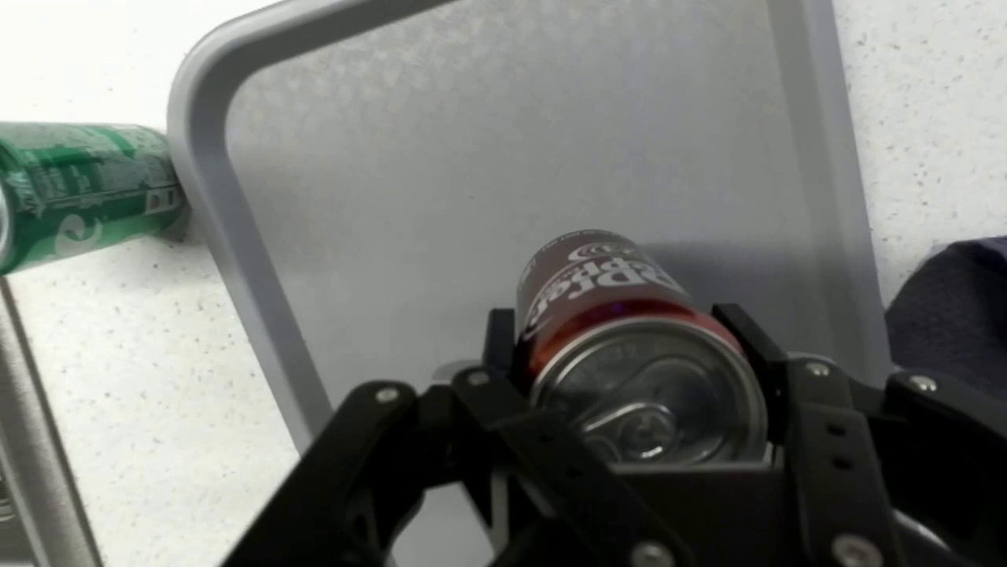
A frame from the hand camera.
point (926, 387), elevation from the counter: 0.175 m
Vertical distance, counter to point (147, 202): 0.036 m
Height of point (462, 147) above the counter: 0.000 m
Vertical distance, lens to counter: 0.287 m
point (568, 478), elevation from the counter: 0.213 m
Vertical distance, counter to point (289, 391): 0.018 m
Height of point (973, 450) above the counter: 0.187 m
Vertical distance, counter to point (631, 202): 0.000 m
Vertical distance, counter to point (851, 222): 0.017 m
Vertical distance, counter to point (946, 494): 0.183 m
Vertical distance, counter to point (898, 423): 0.177 m
